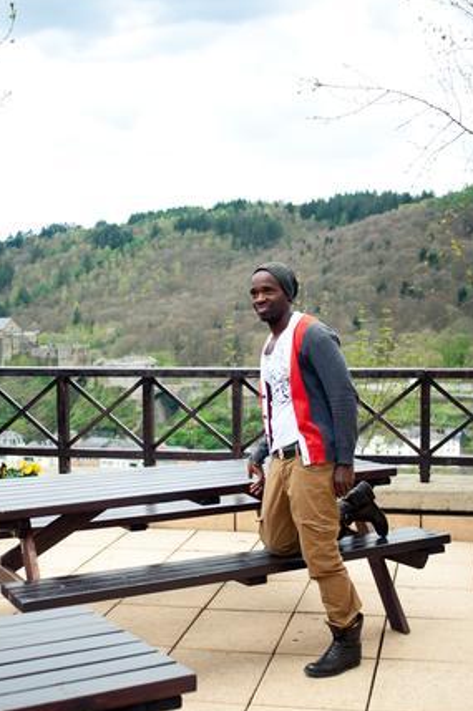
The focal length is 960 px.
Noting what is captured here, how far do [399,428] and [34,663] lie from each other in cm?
434

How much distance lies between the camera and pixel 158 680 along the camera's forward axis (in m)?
2.16

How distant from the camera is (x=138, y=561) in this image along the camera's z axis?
17.8 ft

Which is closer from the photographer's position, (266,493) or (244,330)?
(266,493)

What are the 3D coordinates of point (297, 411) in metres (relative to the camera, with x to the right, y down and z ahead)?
(0.23, 0.22, 3.69)

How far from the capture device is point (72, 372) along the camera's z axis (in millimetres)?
6449

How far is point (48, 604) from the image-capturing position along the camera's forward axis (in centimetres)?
354

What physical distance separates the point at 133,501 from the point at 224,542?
176cm

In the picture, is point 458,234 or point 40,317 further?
point 40,317

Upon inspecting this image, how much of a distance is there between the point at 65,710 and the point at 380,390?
19.3 feet

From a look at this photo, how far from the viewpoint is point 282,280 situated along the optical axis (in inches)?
148

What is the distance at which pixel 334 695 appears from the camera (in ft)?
11.6

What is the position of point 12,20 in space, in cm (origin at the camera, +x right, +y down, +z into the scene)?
(-103, -154, 435)

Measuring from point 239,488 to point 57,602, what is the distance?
117cm

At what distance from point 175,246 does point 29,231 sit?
211cm

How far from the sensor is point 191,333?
9583 millimetres

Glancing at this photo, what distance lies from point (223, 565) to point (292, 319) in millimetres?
1069

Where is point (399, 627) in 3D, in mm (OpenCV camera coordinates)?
(704, 1182, 4209)

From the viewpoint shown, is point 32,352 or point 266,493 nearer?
point 266,493

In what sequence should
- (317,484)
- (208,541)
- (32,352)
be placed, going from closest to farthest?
(317,484), (208,541), (32,352)

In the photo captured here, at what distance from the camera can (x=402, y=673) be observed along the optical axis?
375 cm

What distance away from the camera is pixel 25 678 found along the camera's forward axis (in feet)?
7.12

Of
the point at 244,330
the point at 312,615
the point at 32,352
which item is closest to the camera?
the point at 312,615
